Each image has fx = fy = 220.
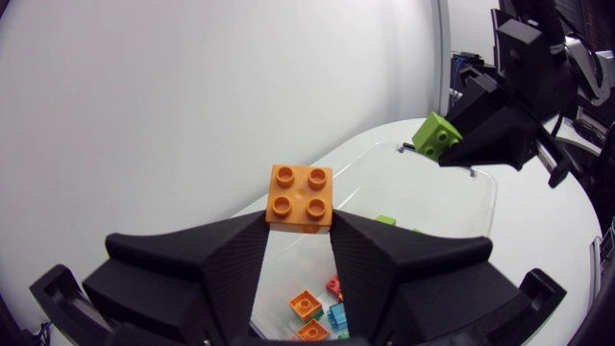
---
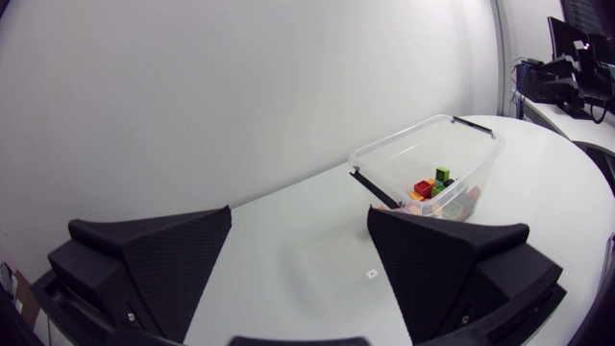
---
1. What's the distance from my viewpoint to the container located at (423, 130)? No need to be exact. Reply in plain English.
From the viewpoint of this photo, the container located at (423, 130) is 41 cm away.
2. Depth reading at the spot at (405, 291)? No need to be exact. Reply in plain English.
The camera sees the spot at (405, 291) at a depth of 6 cm.
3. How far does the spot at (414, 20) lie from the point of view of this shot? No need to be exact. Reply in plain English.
The estimated depth of the spot at (414, 20) from the camera is 60 cm.
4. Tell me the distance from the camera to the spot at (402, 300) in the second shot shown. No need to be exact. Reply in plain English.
The spot at (402, 300) in the second shot shown is at a depth of 6 cm.
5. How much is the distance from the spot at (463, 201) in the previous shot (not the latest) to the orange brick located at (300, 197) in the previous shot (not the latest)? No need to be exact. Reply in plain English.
The distance separating the spot at (463, 201) in the previous shot (not the latest) and the orange brick located at (300, 197) in the previous shot (not the latest) is roughly 25 cm.
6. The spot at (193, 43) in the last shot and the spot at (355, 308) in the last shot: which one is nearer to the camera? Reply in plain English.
Depth-wise, of the spot at (193, 43) in the last shot and the spot at (355, 308) in the last shot, the nearer is the spot at (355, 308) in the last shot.
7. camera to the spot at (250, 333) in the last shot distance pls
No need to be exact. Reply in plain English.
The z-distance from the camera to the spot at (250, 333) in the last shot is 27 cm.
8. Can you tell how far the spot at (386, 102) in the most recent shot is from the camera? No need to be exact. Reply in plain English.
Measured from the camera, the spot at (386, 102) in the most recent shot is 68 cm away.
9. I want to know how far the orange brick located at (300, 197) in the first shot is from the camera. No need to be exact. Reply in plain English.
The orange brick located at (300, 197) in the first shot lies at roughly 10 cm from the camera.
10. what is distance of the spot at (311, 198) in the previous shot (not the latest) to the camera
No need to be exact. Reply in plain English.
The depth of the spot at (311, 198) in the previous shot (not the latest) is 10 cm.
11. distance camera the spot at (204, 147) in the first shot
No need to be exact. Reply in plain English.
Relative to the camera, the spot at (204, 147) in the first shot sits at a depth of 40 cm.
